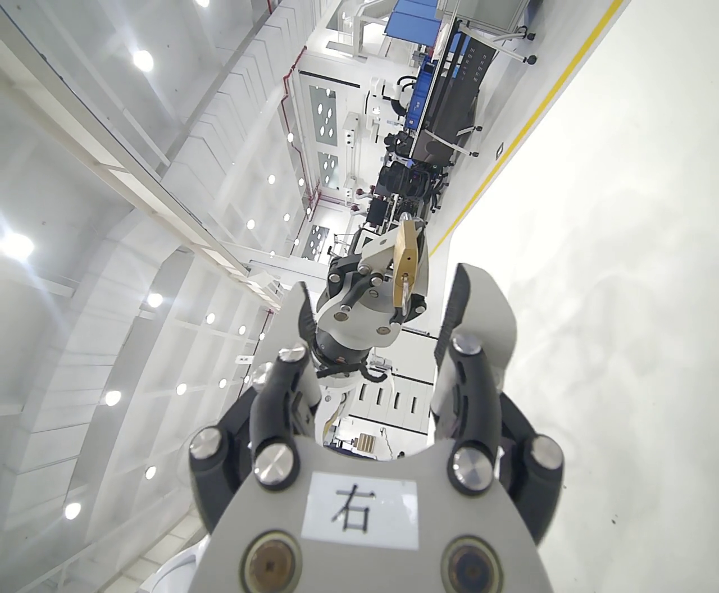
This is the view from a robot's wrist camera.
sensor-to-point at <593, 195> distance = 0.23 m
farthest of the point at <289, 268> and the point at <202, 507> = the point at <289, 268>
camera-to-point at <319, 87> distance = 5.45 m
the point at <543, 224> range from camera = 0.29 m
distance camera to the point at <65, 250> = 2.43 m
the point at <121, 460> z distance from camera = 3.47 m
straight-line distance the point at <593, 195> to the point at <289, 268> = 4.88 m
straight-line distance the point at <65, 250> to the point at <319, 87> = 5.21 m
